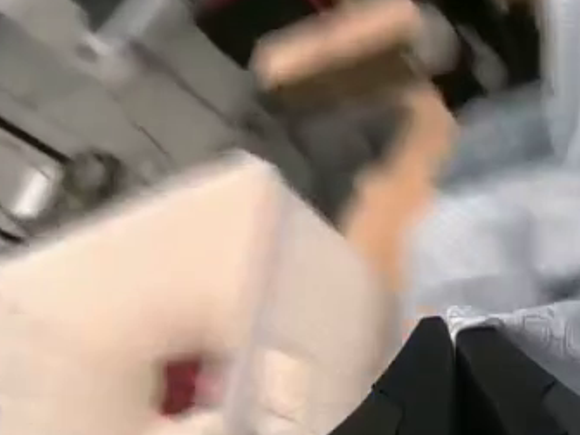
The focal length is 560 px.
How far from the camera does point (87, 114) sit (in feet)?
12.462

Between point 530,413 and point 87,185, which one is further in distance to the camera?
point 87,185

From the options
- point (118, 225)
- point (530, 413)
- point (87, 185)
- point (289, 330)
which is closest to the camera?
point (530, 413)

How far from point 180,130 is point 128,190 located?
0.395m

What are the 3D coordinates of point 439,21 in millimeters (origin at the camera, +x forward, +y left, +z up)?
(537, -146, 191)

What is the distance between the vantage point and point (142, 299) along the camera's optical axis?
0.528 metres

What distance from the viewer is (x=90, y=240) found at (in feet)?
1.525

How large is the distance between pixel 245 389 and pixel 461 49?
41.8 centimetres

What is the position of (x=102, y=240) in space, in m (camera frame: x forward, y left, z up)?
(0.460, 0.140, -0.019)

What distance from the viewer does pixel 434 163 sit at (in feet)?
1.795

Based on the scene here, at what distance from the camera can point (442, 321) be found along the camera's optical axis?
9.8 centimetres

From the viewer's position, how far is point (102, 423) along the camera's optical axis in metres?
0.583

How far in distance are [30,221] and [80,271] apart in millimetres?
2882

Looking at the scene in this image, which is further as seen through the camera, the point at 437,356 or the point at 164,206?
the point at 164,206

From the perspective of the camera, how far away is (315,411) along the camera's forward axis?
0.325 metres

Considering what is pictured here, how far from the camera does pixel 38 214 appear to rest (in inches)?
124.42

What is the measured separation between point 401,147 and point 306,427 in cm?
35.7
